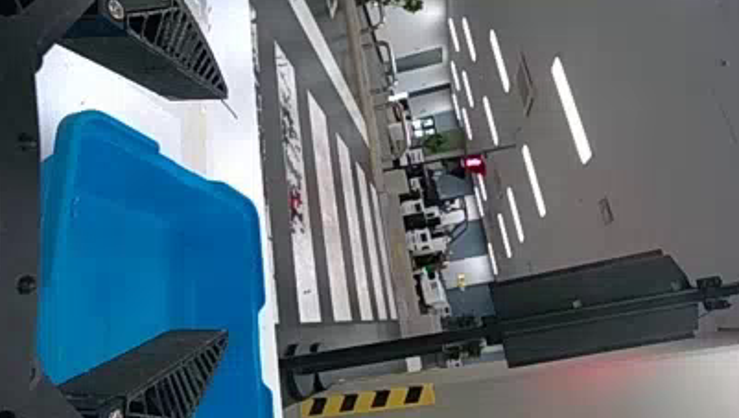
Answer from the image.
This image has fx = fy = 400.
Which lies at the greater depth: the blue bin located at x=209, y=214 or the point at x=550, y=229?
The point at x=550, y=229.

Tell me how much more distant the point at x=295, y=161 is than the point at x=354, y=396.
About 0.90 m.

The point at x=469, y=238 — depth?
About 10.81 m.

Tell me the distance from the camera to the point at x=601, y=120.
About 3.83 m.

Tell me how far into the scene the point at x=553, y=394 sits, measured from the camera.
About 2.07 m.

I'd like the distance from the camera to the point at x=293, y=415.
About 2.24 m.

